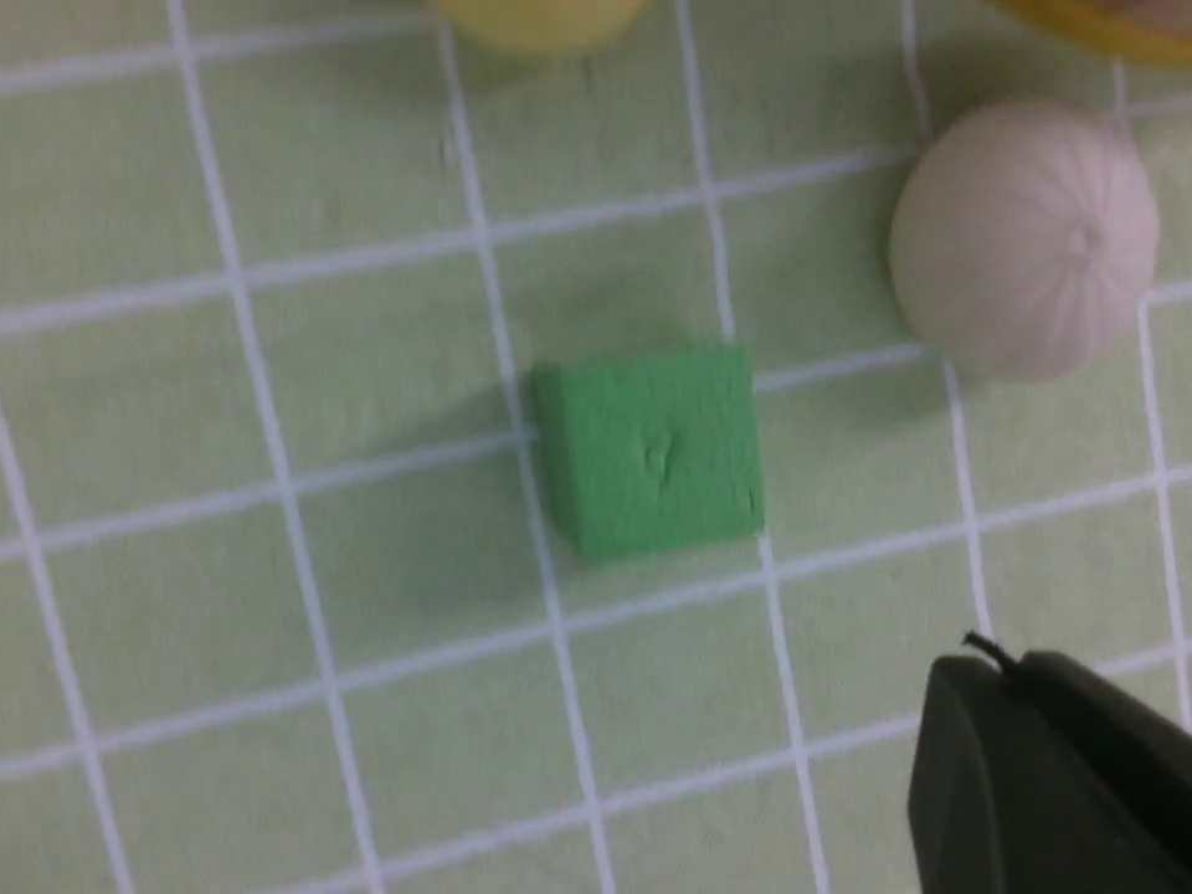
I need the width of the green cube. A rough figure will do. Spell it out.
Forty-one millimetres.
I want to know how far the green cube is from the camera. A rough figure will do. Spell it out.
Two hundred one millimetres.
